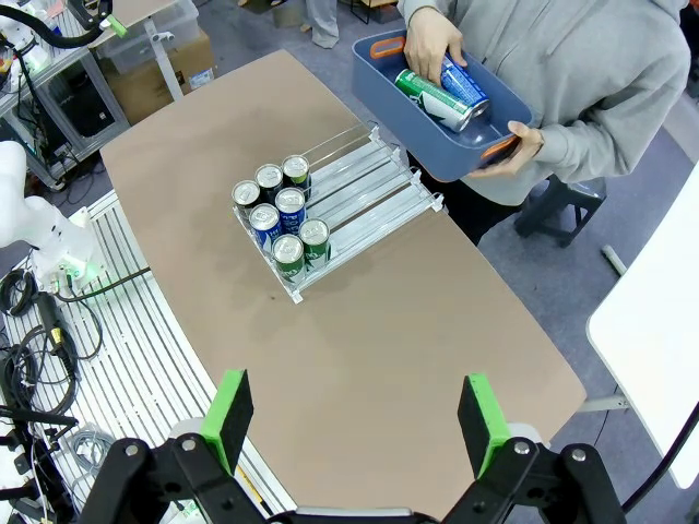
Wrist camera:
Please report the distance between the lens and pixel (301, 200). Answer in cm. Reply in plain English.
The distance between the lens and pixel (301, 200) is 67 centimeters.

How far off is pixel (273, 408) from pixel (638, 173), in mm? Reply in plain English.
A string stretched from pixel (638, 173) to pixel (273, 408) would measure 2644 millimeters.

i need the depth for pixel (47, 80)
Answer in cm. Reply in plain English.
Relative to the camera, pixel (47, 80) sits at a depth of 122 centimeters.

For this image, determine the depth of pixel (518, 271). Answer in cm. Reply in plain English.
Pixel (518, 271) lies at roughly 179 centimeters from the camera.

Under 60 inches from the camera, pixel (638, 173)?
no

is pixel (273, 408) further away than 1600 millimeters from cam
no

